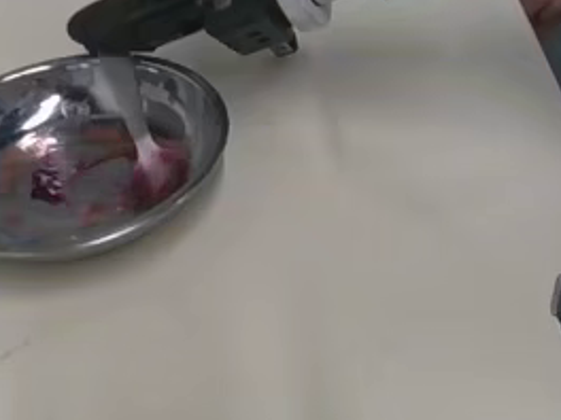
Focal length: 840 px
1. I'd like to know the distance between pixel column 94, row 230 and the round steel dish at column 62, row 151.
It's about 0.070 m.
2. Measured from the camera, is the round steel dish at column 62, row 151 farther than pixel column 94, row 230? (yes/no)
yes
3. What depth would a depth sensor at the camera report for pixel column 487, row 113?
About 0.386 m.
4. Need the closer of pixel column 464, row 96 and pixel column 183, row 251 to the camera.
Pixel column 183, row 251 is nearer the lens.
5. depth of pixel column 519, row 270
0.313 m, roughly.
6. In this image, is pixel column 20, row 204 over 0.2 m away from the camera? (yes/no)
yes
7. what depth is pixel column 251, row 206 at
Close to 0.347 m.
